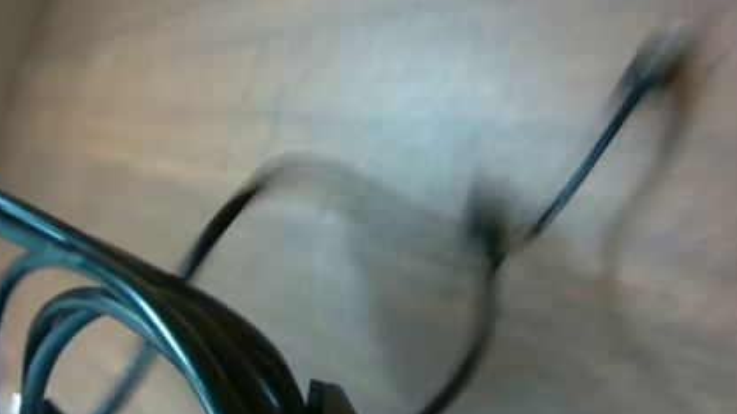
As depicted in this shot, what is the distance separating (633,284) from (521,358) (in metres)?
0.044

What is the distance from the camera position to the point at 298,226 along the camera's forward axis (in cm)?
28.8

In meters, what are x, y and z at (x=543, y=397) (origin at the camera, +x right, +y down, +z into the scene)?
(0.057, 0.063, 0.195)

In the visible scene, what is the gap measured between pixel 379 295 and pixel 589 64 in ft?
0.394

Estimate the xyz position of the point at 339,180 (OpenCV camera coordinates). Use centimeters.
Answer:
(-1.5, -1.3, 27.6)

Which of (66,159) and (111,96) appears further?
(66,159)

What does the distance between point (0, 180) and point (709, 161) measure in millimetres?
716

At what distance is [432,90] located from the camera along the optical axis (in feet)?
0.826

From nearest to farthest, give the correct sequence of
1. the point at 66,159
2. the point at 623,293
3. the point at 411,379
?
the point at 623,293, the point at 411,379, the point at 66,159

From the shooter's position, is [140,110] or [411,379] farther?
[140,110]

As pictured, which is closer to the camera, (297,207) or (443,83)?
(443,83)

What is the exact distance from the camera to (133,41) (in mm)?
470

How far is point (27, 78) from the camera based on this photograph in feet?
2.169

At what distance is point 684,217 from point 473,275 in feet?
0.235

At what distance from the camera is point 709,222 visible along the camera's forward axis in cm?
17.7

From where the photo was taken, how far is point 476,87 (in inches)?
9.35

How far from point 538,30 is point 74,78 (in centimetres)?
48.8

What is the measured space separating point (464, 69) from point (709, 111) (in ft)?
0.301

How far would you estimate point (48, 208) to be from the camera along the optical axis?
520 mm

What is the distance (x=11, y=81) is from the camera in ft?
2.321

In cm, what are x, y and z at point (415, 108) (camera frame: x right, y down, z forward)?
(2.0, -4.3, 25.6)

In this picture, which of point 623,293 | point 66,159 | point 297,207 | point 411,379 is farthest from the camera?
point 66,159

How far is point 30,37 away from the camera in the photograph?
0.687m
